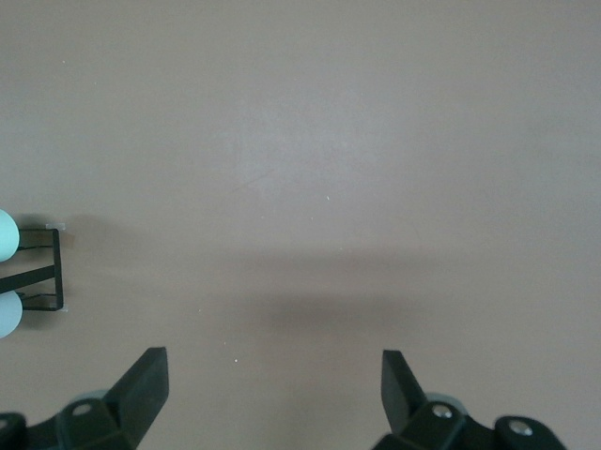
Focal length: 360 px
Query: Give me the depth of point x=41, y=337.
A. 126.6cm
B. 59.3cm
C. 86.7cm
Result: B
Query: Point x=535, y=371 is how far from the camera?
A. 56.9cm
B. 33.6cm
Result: A
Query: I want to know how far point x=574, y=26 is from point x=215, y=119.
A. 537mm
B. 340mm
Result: A
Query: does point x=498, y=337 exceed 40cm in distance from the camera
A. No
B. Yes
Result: B
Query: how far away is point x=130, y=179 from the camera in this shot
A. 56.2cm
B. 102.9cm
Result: A
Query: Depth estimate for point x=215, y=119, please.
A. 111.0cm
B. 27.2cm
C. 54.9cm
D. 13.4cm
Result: C
